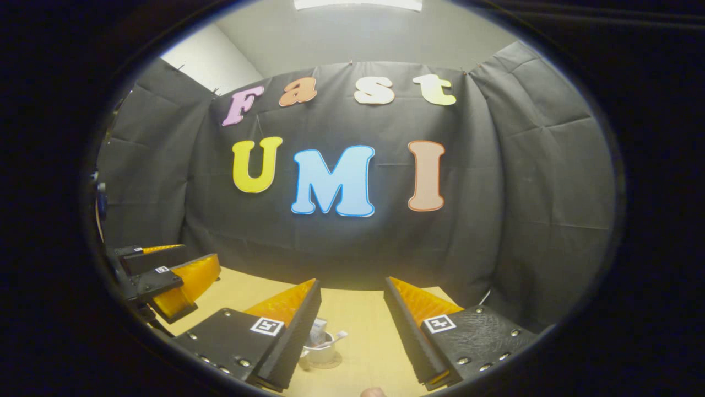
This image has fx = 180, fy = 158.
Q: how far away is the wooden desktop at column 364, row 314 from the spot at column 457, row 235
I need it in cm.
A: 50.4 cm.
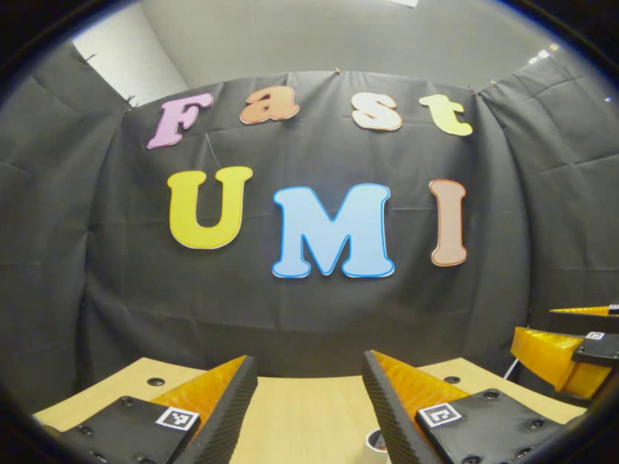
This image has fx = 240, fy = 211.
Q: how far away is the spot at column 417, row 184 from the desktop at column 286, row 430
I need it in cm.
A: 68.5 cm.
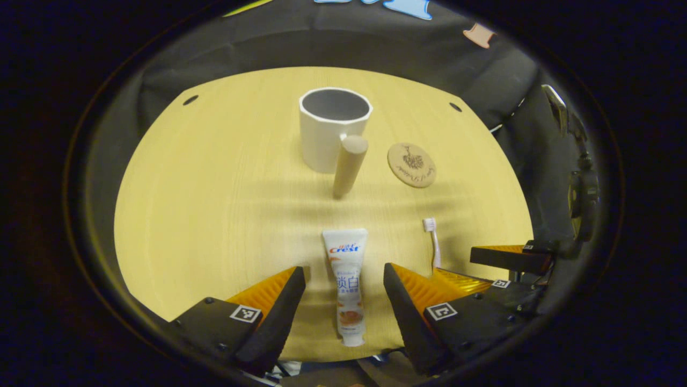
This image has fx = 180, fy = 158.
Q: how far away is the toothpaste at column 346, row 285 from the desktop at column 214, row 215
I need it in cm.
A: 19.3 cm.
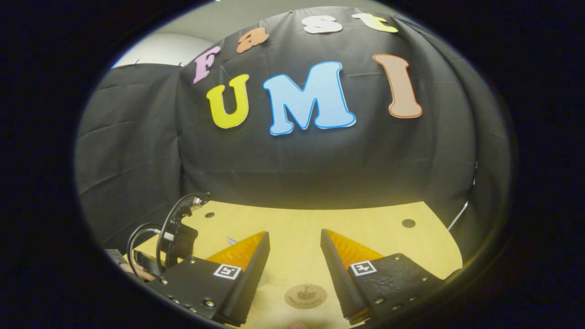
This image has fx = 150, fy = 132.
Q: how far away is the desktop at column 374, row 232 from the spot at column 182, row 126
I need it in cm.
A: 132.3 cm.
